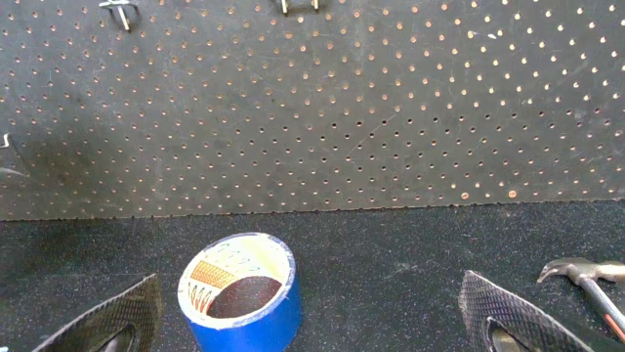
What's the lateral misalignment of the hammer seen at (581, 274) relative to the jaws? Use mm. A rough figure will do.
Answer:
219mm right.
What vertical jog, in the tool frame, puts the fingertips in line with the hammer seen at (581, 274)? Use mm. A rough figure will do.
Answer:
118mm down.
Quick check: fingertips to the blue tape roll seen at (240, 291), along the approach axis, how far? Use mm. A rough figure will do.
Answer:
Around 131mm.
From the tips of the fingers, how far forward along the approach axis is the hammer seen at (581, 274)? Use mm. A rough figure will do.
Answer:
Around 123mm.
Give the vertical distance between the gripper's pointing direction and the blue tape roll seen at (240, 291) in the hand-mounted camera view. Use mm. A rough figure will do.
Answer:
152mm down.
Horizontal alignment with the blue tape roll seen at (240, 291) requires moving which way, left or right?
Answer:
Left.
